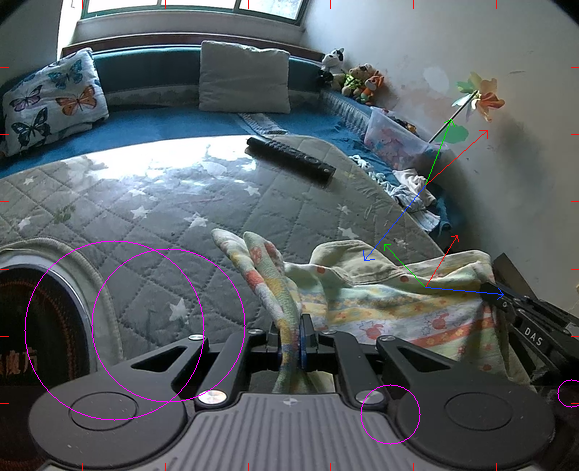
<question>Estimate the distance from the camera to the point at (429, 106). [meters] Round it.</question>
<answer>1.3</answer>
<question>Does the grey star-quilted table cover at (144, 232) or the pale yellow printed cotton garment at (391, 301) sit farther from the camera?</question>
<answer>grey star-quilted table cover</answer>
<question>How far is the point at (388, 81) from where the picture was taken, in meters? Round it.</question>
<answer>1.5</answer>
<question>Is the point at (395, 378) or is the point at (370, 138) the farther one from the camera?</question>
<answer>point at (370, 138)</answer>
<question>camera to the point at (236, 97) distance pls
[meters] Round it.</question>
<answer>1.5</answer>
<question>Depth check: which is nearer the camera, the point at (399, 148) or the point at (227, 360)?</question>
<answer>point at (227, 360)</answer>
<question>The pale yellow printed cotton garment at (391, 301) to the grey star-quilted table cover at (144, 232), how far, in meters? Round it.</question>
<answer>0.3</answer>
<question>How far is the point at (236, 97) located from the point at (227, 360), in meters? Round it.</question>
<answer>1.7</answer>
